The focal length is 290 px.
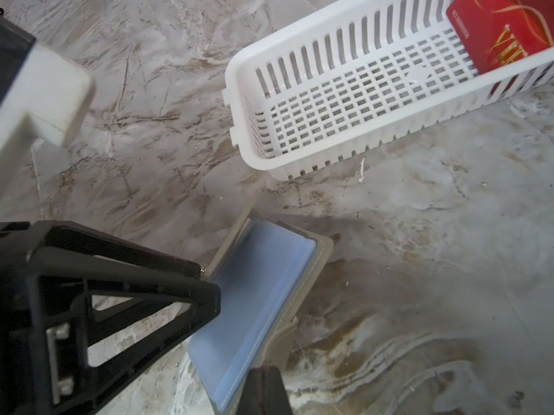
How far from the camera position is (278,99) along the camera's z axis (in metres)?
0.256

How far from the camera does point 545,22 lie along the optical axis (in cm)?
18.1

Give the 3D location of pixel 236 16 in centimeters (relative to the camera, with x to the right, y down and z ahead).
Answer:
(-4.3, -18.6, 31.2)

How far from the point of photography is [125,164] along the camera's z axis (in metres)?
0.282

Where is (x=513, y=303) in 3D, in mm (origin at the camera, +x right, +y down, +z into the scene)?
(129, 49, 166)

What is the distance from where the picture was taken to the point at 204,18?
326mm

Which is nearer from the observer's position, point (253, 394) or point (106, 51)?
point (253, 394)

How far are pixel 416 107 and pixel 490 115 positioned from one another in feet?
0.227

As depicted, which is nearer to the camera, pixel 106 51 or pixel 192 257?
pixel 192 257

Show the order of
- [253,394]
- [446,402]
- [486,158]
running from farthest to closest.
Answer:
[486,158]
[446,402]
[253,394]

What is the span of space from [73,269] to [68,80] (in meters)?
0.066

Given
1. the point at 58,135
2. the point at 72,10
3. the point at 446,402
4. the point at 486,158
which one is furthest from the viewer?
the point at 72,10

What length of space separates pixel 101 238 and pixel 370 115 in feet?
0.638

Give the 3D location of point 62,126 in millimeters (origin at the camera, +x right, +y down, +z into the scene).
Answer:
(-81, -28, 108)

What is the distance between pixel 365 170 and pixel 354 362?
119 mm

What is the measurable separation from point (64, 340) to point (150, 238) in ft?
0.490

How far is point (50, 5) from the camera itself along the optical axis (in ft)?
1.443

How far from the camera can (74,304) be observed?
99mm

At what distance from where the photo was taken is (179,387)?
0.196 meters

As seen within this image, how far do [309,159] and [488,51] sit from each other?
5.40 inches

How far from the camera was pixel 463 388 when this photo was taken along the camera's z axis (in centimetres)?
15.8

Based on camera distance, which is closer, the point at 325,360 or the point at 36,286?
the point at 36,286

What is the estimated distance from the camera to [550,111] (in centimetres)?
19.7
